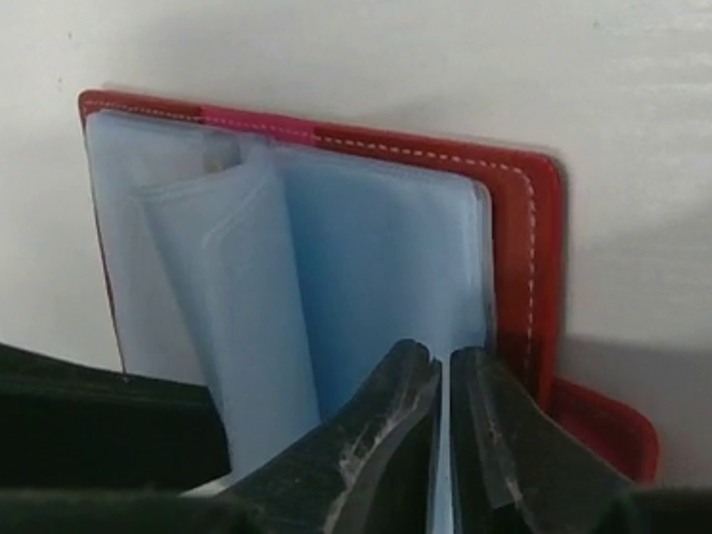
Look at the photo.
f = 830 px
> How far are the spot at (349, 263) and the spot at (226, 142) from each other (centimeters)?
Best guess: 4.4 cm.
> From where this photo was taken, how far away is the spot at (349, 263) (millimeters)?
Around 173 mm.
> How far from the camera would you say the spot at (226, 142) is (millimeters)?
193 mm.
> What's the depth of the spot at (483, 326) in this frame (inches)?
I'd say 5.9 in.
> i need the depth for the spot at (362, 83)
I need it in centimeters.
That's 16.8 cm.
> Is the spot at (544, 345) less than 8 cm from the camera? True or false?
false
